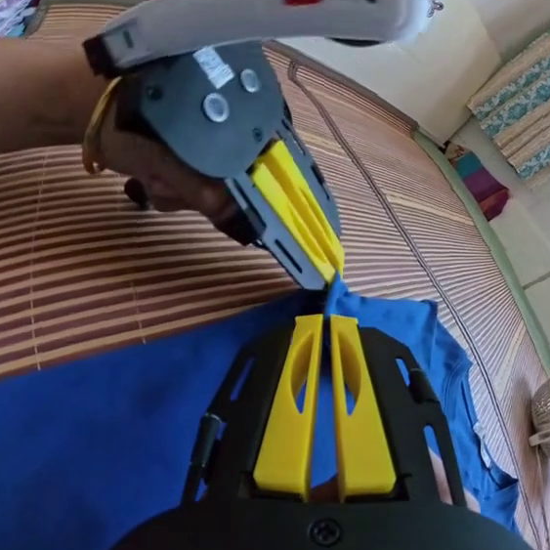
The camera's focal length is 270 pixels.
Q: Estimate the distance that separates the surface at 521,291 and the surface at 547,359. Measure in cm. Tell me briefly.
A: Best guess: 47.6 cm.
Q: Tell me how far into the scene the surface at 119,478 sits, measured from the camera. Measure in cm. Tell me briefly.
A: It's 17.4 cm away.
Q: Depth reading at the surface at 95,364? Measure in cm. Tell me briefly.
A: Looks like 21.7 cm.
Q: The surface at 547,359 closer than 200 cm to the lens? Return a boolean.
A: True
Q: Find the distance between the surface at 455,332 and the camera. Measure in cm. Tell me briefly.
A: Estimated at 54.0 cm.
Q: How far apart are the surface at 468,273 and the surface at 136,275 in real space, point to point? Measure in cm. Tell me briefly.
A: Roughly 98.9 cm.
